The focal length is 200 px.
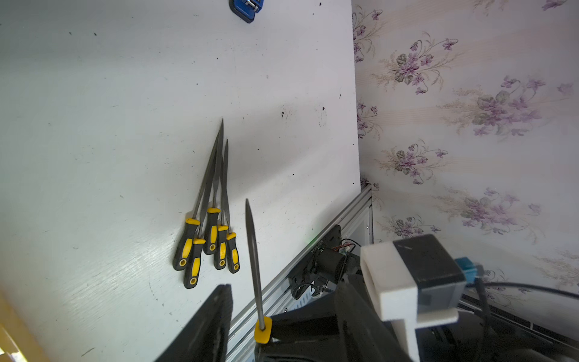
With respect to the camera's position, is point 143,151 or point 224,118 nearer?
point 143,151

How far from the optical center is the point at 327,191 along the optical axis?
0.50 metres

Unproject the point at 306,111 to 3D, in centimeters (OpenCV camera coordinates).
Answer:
(4.1, -12.6, 40.8)

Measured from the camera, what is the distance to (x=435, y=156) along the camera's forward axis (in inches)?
21.29

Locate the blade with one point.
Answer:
[252,238]

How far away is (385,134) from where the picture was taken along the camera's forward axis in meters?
0.61

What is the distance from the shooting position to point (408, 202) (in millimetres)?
634

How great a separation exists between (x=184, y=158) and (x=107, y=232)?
4.17 inches

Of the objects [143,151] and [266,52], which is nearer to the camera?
[143,151]

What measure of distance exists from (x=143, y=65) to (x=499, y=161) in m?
0.69

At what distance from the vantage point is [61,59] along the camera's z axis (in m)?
0.17

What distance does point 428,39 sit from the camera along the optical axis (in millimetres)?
469

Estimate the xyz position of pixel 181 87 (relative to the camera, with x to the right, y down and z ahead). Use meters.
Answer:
(-0.124, -0.101, 0.242)

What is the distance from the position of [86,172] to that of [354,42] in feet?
2.12

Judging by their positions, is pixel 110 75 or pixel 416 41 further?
pixel 416 41

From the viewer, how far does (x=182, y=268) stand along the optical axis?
257 mm

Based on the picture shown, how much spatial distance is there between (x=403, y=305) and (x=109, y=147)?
0.28 metres

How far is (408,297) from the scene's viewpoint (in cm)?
11.5
